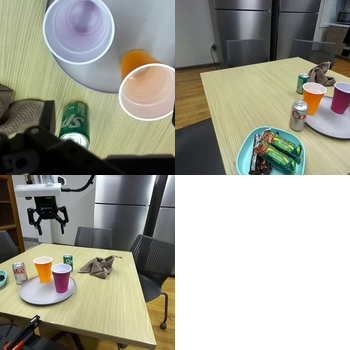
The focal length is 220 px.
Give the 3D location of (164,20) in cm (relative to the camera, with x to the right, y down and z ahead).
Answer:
(13.2, -11.7, 38.8)

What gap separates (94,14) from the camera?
385 mm

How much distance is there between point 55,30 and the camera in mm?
318

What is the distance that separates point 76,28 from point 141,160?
33.5cm

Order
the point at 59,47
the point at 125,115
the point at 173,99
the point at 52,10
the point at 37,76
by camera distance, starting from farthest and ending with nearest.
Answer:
the point at 125,115, the point at 37,76, the point at 173,99, the point at 59,47, the point at 52,10

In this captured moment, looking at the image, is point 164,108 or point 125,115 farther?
point 125,115

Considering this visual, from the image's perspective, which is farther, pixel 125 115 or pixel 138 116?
pixel 125 115

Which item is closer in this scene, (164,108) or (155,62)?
(155,62)

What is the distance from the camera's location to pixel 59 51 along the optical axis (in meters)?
0.304

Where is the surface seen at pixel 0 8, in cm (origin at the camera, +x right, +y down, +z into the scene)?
(-15.7, -14.3, 38.4)

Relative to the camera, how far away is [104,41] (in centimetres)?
30.4

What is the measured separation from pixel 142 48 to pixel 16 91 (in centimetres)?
27.0

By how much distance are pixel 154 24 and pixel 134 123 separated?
215 millimetres

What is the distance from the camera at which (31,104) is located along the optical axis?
45.5 cm

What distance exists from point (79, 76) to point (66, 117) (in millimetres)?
85

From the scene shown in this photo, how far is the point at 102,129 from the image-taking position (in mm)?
501

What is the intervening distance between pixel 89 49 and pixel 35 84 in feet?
0.569

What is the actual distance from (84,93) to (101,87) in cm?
4.1

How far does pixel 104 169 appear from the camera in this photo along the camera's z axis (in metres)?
0.079

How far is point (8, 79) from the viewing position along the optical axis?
448 mm

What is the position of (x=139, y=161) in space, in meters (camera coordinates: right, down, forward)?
(0.021, 0.030, 0.092)

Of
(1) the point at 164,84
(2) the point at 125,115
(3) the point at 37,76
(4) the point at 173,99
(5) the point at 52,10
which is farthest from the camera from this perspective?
(2) the point at 125,115

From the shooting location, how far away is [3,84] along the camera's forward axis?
452mm
